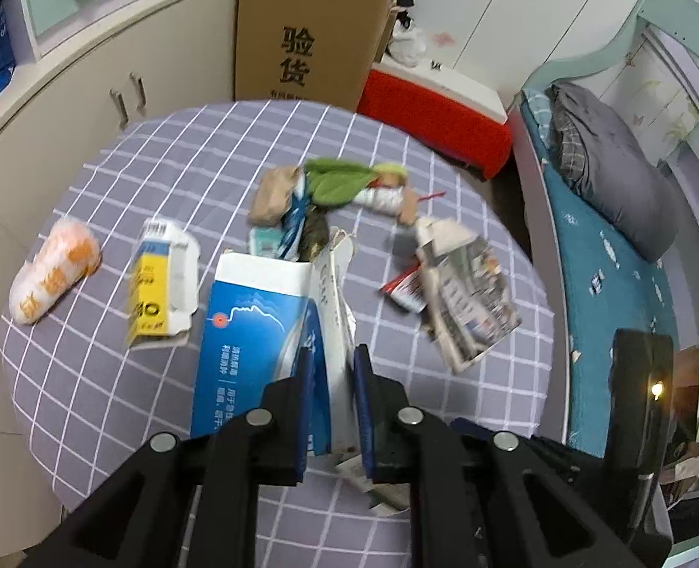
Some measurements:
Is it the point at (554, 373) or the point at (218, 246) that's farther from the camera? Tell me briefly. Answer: The point at (554, 373) is the farther one.
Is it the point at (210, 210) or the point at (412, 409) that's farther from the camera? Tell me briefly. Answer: The point at (210, 210) is the farther one.
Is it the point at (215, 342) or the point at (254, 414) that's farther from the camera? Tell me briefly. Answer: The point at (215, 342) is the farther one.
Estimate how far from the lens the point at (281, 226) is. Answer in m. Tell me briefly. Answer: Approximately 0.274 metres.
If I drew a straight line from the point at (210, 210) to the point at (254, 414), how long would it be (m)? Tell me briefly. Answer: Best guess: 0.249 metres.
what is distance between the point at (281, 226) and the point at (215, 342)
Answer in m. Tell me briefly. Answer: About 0.156 metres apart.
